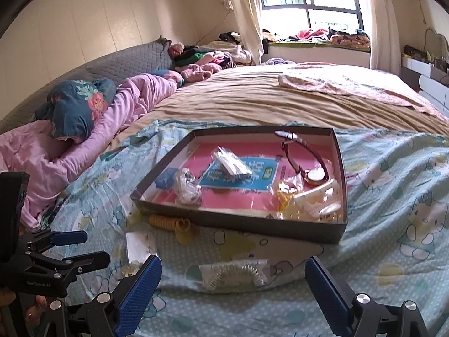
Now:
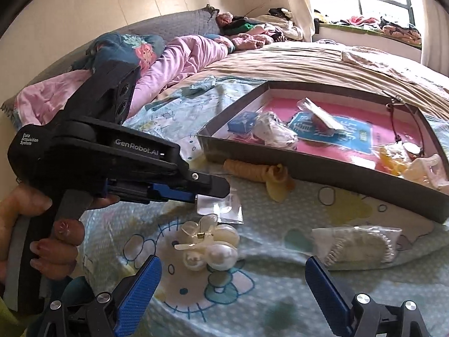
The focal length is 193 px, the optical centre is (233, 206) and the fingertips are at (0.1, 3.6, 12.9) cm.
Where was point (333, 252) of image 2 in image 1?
[213, 281]
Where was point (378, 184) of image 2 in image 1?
[255, 224]
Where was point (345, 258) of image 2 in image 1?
[224, 285]
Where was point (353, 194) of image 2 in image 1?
[239, 233]
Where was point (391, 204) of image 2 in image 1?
[275, 237]
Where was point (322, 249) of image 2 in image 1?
[205, 280]
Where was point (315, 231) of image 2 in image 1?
[201, 267]
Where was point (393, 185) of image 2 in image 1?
[270, 224]
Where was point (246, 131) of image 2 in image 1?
[167, 187]
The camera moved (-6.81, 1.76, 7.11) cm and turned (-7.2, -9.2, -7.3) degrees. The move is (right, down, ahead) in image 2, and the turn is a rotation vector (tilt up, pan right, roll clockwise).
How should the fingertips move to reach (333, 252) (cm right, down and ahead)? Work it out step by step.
Same point in image 1: (213, 281)
Lens distortion: too large to triangulate
Depth ~ 11.9 cm
Right of the camera ~ 7.0 cm
Down from the camera ~ 3.2 cm
Offset = (right, down, depth) - fingertips = (7.0, 3.2, 11.9) - (0.1, 3.6, 12.9) = (6.9, -0.4, -1.0) cm
Would closing now pinch that exact spot? no
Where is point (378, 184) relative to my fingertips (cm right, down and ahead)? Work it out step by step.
Same point in image 1: (255, 224)
Lens distortion: too large to triangulate
Depth ~ 12.8 cm
Right of the camera ~ 12.3 cm
Down from the camera ~ -1.9 cm
Offset = (right, down, depth) - fingertips = (12.3, -1.9, 12.8) - (0.1, 3.6, 12.9) = (12.2, -5.5, -0.1) cm
Would closing now pinch that exact spot? no
